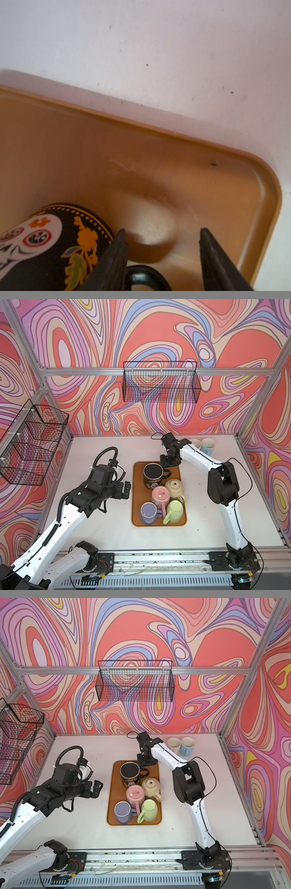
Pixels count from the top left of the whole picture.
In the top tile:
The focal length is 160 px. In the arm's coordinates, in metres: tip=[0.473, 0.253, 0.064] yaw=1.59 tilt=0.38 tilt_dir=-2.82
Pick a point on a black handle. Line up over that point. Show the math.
Black handle: pixel (143, 274)
Going straight down, the gripper lands at: (164, 202)
Gap right in the image ≈ -0.016 m
Gap up in the image ≈ -0.052 m
Image right, in the arm's axes = (cos(yaw), sin(yaw)) = (cos(1.59), sin(1.59)) = (-0.019, 1.000)
Image up, in the arm's axes = (-sin(yaw), cos(yaw)) = (-1.000, -0.019)
Move = gap right × image right + gap up × image up = -0.016 × (-0.019, 1.000) + (-0.052) × (-1.000, -0.019) = (0.052, -0.015) m
Target = tip + move = (0.473, 0.253) + (0.052, -0.015) = (0.525, 0.238) m
Length of the move = √(0.052² + (-0.015)²) = 0.054 m
Lined up already (within 0.02 m)? 0.054 ≥ 0.02, so no
